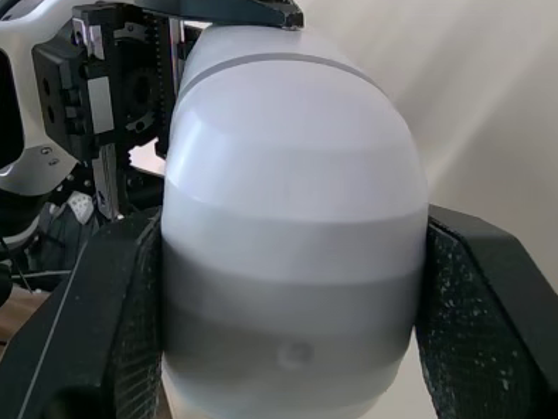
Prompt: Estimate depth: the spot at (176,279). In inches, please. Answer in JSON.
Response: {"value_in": 3.3}

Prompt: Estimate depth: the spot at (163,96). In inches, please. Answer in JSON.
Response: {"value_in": 7.1}

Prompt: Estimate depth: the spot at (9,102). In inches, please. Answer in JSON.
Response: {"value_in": 6.7}

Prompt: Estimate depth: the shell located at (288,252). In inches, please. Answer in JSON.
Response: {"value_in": 3.0}

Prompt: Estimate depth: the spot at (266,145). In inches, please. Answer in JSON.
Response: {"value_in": 3.1}

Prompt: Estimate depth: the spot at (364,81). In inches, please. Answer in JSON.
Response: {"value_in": 3.7}

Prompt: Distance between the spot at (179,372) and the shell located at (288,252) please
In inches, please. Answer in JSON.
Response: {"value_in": 1.2}

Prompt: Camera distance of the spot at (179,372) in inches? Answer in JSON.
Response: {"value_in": 3.5}

